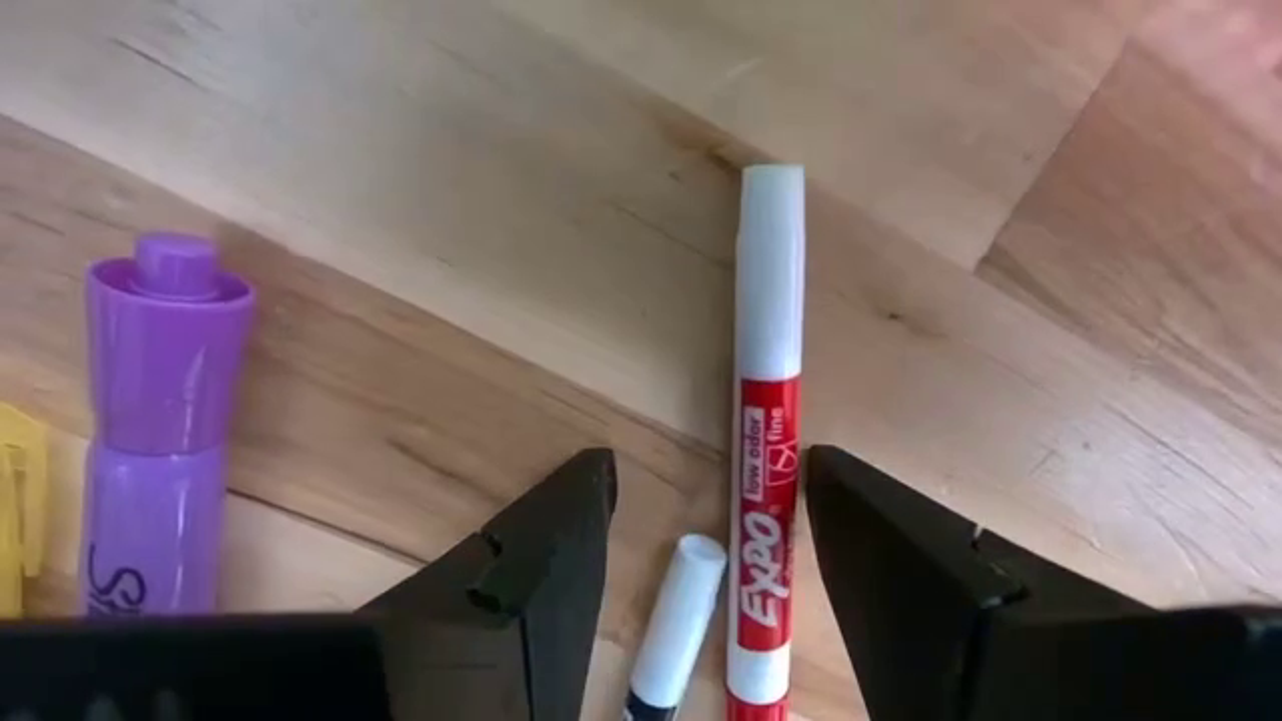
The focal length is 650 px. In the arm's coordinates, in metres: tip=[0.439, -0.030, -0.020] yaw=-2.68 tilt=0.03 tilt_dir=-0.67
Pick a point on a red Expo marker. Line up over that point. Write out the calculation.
Red Expo marker: pixel (768, 401)
Spot straight below the gripper: (715, 474)
Gap right in the picture ≈ 0.004 m
Gap up in the picture ≈ 0.020 m
Picture right, in the arm's axes = (cos(yaw), sin(yaw)) = (cos(-2.68), sin(-2.68)) = (-0.895, -0.445)
Picture up, in the arm's axes = (-sin(yaw), cos(yaw)) = (0.445, -0.895)
Move = gap right * picture right + gap up * picture up = 0.004 * (-0.895, -0.445) + 0.020 * (0.445, -0.895) = (0.005, -0.020) m
Target = tip + move = (0.439, -0.030) + (0.005, -0.020) = (0.444, -0.050) m
Distance to move = sqrt(0.005^2 + (-0.020)^2) = 0.021 m
Already lined up (within 0.02 m)? 0.021 >= 0.02, so no
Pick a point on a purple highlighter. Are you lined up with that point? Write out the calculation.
Purple highlighter: pixel (149, 419)
Spot straight below the gripper: (715, 474)
Gap right in the picture ≈ -0.073 m
Gap up in the picture ≈ 0.021 m
Picture right, in the arm's axes = (cos(yaw), sin(yaw)) = (cos(-2.68), sin(-2.68)) = (-0.895, -0.445)
Picture up, in the arm's axes = (-sin(yaw), cos(yaw)) = (0.445, -0.895)
Move = gap right * picture right + gap up * picture up = -0.073 * (-0.895, -0.445) + 0.021 * (0.445, -0.895) = (0.075, 0.014) m
Target = tip + move = (0.439, -0.030) + (0.075, 0.014) = (0.514, -0.016) m
Distance to move = sqrt(0.075^2 + 0.014^2) = 0.076 m
Lined up (within 0.02 m)? 0.076 >= 0.02, so no
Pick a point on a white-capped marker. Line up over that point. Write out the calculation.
White-capped marker: pixel (672, 613)
Spot straight below the gripper: (715, 474)
Gap right in the picture ≈ -0.008 m
Gap up in the picture ≈ -0.015 m
Picture right, in the arm's axes = (cos(yaw), sin(yaw)) = (cos(-2.68), sin(-2.68)) = (-0.895, -0.445)
Picture up, in the arm's axes = (-sin(yaw), cos(yaw)) = (0.445, -0.895)
Move = gap right * picture right + gap up * picture up = -0.008 * (-0.895, -0.445) + (-0.015) * (0.445, -0.895) = (0.000, 0.017) m
Target = tip + move = (0.439, -0.030) + (0.000, 0.017) = (0.439, -0.013) m
Distance to move = sqrt(0.000^2 + 0.017^2) = 0.017 m
Already lined up (within 0.02 m)? 0.017 < 0.02, so yes
